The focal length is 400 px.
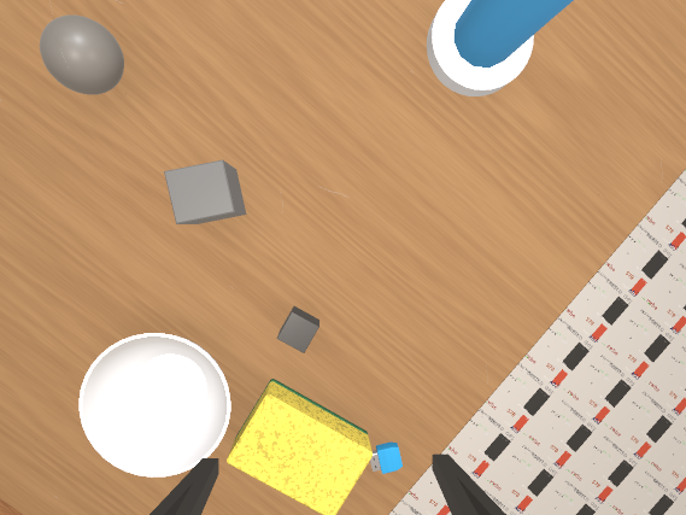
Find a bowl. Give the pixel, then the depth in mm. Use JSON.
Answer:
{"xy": [154, 404], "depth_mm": 363}

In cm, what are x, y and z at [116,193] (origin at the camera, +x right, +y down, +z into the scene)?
(-20.1, -5.7, 35.0)

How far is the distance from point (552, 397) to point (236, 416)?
1.208m

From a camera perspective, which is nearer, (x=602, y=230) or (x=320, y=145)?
(x=320, y=145)

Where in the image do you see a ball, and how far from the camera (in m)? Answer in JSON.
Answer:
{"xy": [82, 54], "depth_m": 0.291}

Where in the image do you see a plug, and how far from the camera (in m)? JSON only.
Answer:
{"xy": [386, 457], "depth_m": 0.374}

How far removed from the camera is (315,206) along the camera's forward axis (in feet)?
1.190

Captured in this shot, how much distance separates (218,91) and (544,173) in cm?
30.7

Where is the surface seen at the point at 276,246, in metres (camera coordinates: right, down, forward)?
(-0.061, -0.010, 0.363)

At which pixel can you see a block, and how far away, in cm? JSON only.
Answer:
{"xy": [298, 329], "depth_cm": 34.3}

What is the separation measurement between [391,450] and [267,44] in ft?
1.266

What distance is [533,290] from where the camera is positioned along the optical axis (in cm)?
38.3

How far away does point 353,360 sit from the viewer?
1.234ft

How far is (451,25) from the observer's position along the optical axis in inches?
13.35

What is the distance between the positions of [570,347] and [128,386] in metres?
1.288

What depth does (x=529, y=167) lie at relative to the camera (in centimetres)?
37.3

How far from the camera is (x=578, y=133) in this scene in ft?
1.227

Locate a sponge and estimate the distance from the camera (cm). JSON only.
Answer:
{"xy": [300, 449], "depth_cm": 33.9}

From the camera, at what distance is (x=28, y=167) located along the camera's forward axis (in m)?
0.344

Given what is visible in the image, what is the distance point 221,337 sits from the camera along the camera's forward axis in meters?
0.366
